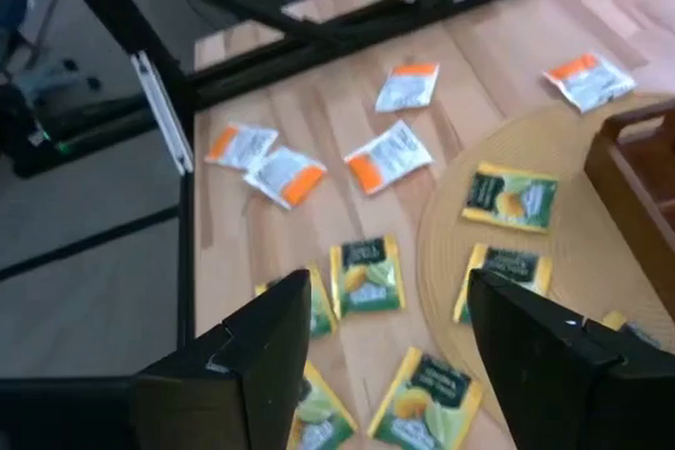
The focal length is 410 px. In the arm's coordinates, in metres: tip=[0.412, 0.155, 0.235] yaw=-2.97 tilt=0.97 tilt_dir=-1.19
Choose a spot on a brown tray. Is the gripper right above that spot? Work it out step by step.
Brown tray: at (668, 179)
Spot straight below the gripper: (470, 415)
Error right in the picture ≈ 0.195 m
Error up in the picture ≈ 0.179 m
Picture right, in the arm's axes = (cos(yaw), sin(yaw)) = (cos(-2.97), sin(-2.97)) = (-0.985, -0.171)
Picture up, in the arm's axes = (-sin(yaw), cos(yaw)) = (0.171, -0.985)
Move = error right * picture right + error up * picture up = 0.195 * (-0.985, -0.171) + 0.179 * (0.171, -0.985) = (-0.161, -0.210) m
Target = tip + move = (0.412, 0.155) + (-0.161, -0.210) = (0.251, -0.055) m
Distance to move = sqrt((-0.161)^2 + (-0.210)^2) = 0.265 m
Lined up (within 0.02 m)? 0.265 >= 0.02, so no
